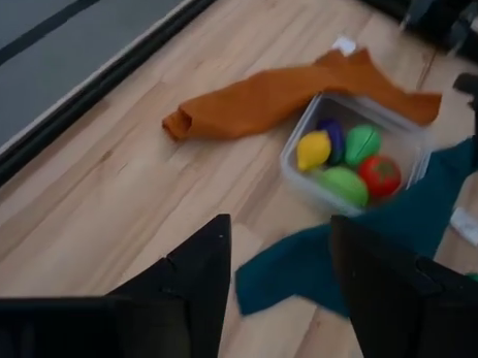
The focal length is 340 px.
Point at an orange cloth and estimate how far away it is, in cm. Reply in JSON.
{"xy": [235, 111], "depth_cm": 48.5}
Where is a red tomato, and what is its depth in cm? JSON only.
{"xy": [378, 167], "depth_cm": 43.8}
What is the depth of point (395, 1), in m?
0.683
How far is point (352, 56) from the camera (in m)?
0.584
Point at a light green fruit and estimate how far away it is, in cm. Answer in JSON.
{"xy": [362, 140], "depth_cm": 46.0}
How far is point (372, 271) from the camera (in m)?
0.077
